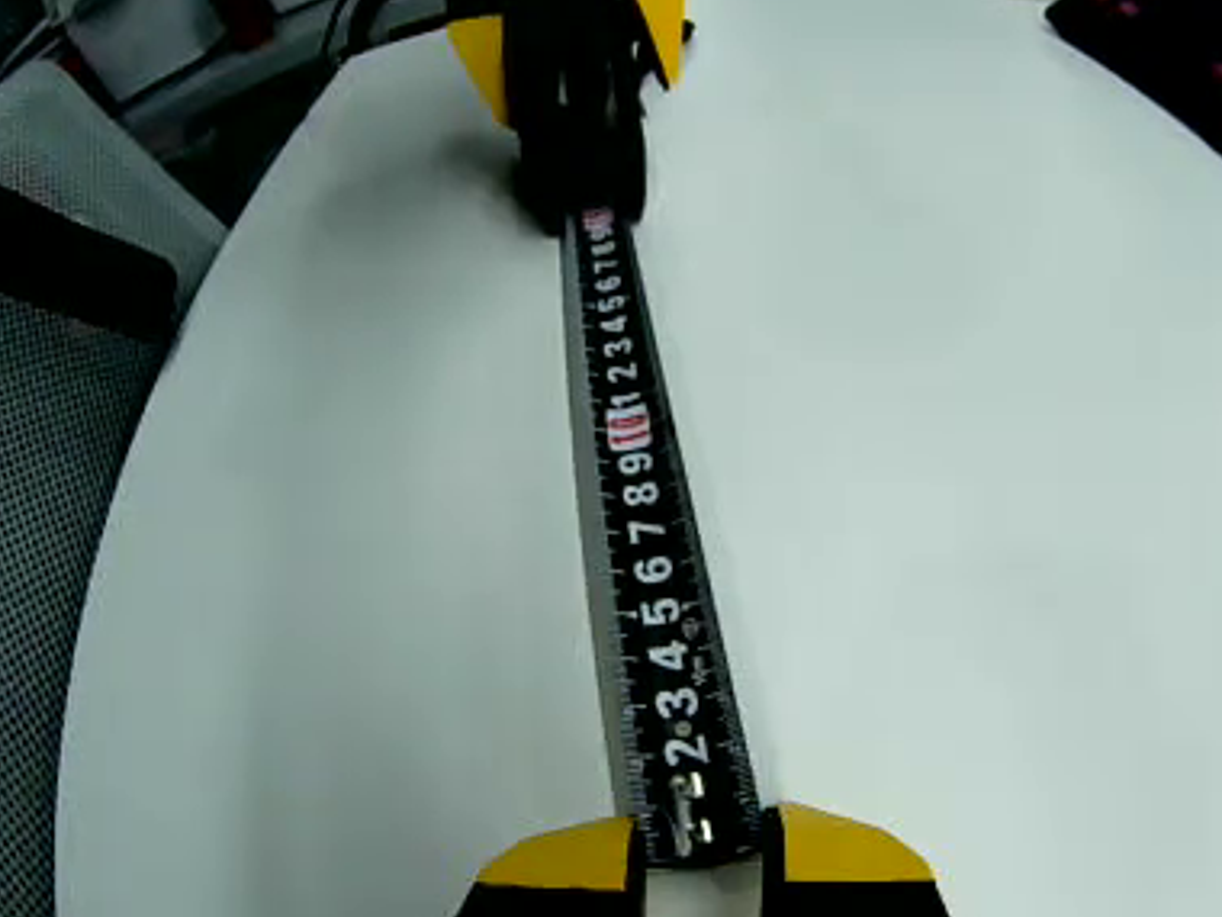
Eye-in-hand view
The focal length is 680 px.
width across the tape measure ... 2.5 centimeters
